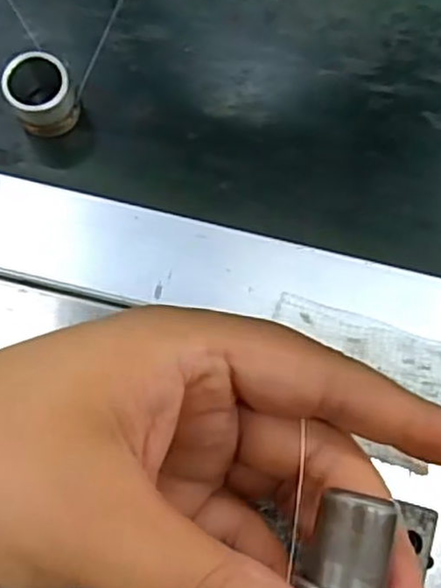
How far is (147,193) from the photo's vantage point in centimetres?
28.3

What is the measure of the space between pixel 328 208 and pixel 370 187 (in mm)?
19

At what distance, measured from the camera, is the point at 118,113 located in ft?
0.96

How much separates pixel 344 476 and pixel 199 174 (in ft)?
0.49

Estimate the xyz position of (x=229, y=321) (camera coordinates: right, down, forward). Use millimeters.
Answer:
(2, 7, 171)

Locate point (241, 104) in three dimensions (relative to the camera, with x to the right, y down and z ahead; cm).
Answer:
(0.9, -7.8, 29.0)

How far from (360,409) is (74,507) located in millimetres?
72

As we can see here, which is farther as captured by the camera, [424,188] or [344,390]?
[424,188]

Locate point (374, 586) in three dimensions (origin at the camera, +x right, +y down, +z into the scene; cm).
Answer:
(3.5, 6.8, 15.7)

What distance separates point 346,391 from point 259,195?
127mm

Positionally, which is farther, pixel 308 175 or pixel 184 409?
pixel 308 175

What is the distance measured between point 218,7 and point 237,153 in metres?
0.07

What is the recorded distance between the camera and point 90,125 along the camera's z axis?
29.2 centimetres

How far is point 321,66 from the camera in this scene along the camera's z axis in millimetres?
292

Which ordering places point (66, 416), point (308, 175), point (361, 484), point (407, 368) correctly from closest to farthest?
1. point (66, 416)
2. point (361, 484)
3. point (407, 368)
4. point (308, 175)

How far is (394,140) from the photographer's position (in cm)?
28.2

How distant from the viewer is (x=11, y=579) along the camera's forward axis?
150 mm

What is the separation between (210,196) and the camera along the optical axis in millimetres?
282

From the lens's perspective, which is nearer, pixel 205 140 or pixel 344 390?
pixel 344 390

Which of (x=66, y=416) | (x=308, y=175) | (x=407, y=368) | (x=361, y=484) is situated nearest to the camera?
(x=66, y=416)

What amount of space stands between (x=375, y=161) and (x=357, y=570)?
172mm

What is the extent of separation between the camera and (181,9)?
0.30 m

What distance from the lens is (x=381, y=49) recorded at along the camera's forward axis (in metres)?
0.29
